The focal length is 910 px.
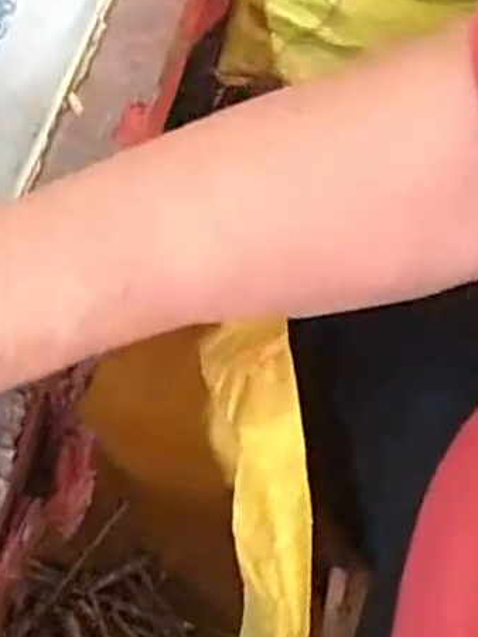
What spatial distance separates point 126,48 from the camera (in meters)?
0.415

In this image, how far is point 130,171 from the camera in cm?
30.2

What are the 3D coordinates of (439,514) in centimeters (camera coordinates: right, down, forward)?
(7.3, 7.0, 35.6)

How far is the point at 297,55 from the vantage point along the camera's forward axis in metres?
0.575

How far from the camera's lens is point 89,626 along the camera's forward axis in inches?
24.53

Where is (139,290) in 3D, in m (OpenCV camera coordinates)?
(-0.031, -0.010, 0.288)

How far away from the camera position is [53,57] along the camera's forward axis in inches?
15.86

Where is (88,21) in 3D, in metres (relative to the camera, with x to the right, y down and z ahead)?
(-0.072, -0.141, 0.415)

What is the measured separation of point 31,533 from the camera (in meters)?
0.329

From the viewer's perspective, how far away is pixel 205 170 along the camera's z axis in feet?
0.992

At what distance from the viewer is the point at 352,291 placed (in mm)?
322

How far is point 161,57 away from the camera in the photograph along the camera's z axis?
420 millimetres
